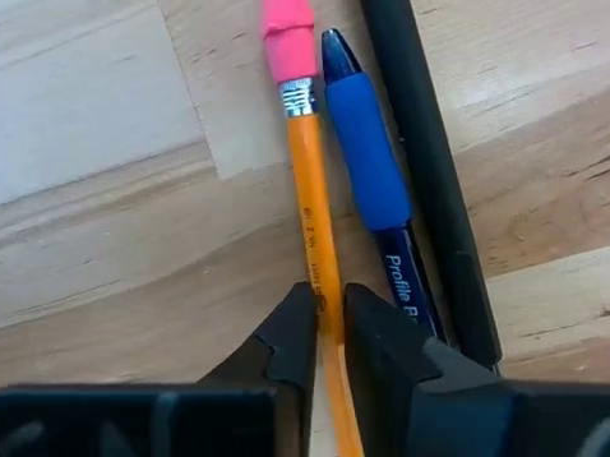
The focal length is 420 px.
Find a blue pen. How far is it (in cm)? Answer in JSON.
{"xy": [379, 189], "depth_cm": 8.8}
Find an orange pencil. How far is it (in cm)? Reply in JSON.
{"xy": [297, 74], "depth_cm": 8.6}
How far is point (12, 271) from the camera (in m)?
0.105
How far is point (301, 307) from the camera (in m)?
0.088
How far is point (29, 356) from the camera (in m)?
0.112
